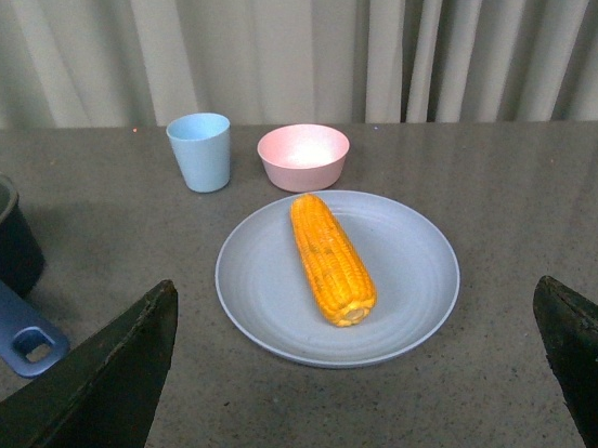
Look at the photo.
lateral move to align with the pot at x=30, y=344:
18.6 centimeters to the left
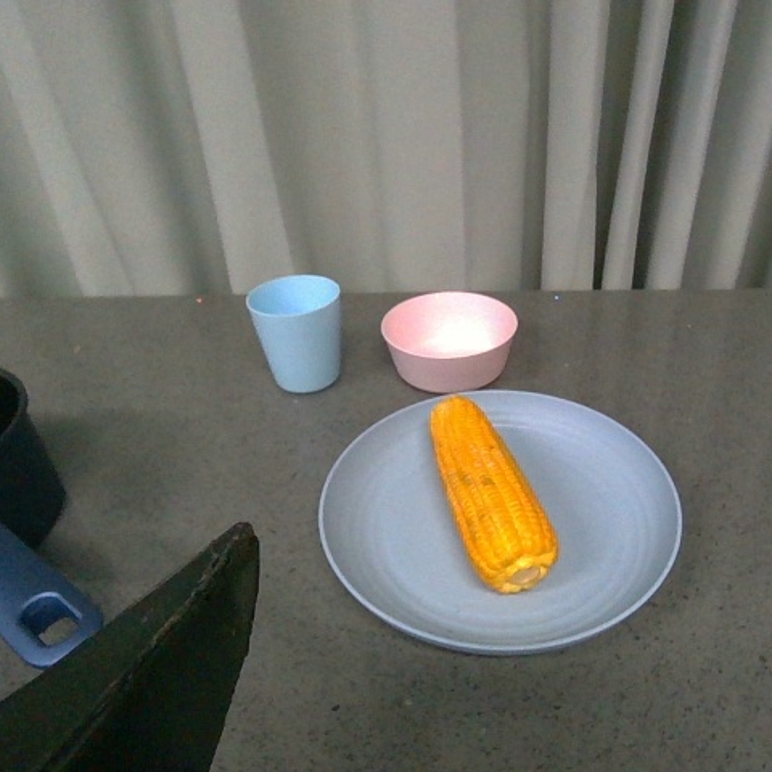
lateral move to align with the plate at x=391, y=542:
5.7 centimeters to the left
